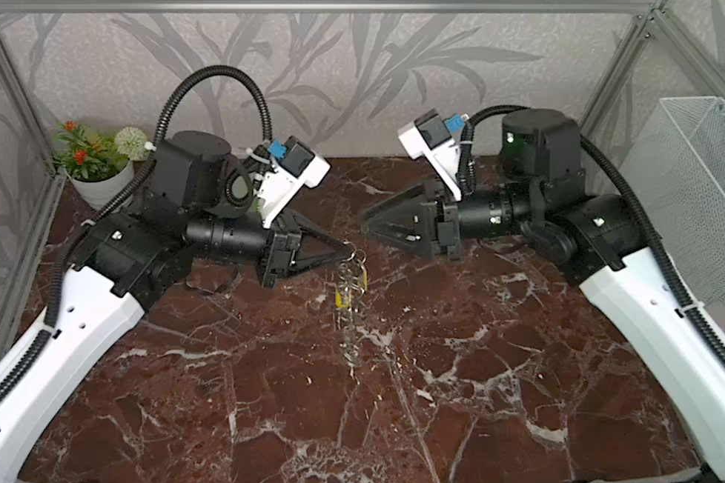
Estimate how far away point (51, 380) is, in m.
0.425
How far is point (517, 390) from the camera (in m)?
0.896
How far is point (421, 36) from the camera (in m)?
1.043
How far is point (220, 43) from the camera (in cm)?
105.1
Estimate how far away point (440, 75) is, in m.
1.115
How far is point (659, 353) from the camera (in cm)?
44.9
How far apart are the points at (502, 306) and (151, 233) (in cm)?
73.8
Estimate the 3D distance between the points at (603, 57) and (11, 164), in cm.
121.4
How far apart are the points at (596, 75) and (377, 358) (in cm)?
72.6
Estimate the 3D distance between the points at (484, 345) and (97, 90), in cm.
89.7
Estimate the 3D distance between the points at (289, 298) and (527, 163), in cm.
57.1
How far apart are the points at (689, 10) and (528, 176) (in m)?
0.654
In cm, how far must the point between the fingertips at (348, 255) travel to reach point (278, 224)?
10.1
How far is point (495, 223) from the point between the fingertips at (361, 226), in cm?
13.9
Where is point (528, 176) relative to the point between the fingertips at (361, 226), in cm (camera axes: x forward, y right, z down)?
-7.2, 15.3, -5.1
